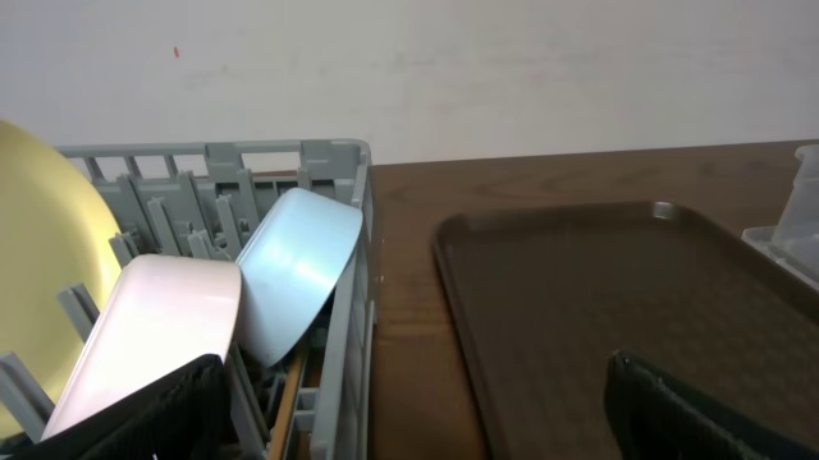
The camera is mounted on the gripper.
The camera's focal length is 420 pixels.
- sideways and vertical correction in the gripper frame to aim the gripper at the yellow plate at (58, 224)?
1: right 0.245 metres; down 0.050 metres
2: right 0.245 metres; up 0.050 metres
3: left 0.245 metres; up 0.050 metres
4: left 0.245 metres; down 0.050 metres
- 4
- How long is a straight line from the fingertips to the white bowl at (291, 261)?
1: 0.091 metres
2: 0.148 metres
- 2
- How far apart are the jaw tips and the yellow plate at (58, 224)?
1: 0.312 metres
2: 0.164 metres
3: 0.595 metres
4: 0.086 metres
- 1
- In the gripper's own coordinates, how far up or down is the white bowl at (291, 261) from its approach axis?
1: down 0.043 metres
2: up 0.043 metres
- 1
